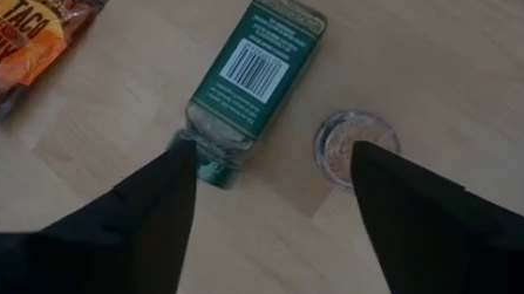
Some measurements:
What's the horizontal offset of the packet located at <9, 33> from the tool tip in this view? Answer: Left: 171 millimetres
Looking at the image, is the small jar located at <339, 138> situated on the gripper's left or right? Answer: Right
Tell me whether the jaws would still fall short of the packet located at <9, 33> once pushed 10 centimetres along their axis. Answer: Yes
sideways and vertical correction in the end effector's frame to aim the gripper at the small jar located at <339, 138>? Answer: Right: 49 millimetres, down: 50 millimetres
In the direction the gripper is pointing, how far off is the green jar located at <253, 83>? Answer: 89 millimetres
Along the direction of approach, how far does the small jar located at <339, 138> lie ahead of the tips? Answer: 107 millimetres
